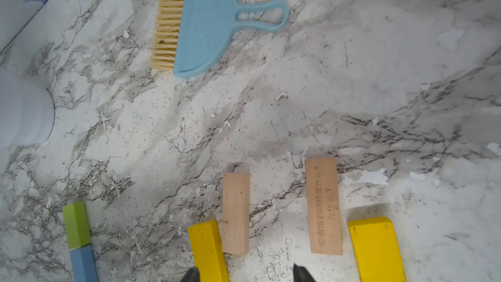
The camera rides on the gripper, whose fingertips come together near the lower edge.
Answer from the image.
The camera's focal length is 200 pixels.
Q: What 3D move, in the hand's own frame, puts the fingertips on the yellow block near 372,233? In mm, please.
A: 100 mm to the right, then 23 mm down, then 54 mm forward
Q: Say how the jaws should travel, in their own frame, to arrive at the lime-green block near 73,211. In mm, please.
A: 245 mm to the left, then 93 mm down, then 165 mm forward
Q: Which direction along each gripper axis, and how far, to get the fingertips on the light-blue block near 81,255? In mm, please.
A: 229 mm to the left, then 142 mm down, then 136 mm forward
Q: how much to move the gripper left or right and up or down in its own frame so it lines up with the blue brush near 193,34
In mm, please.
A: 55 mm to the left, then 113 mm up
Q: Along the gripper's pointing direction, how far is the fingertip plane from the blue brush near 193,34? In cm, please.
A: 19.4 cm
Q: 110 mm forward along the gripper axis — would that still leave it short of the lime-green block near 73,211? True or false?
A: true
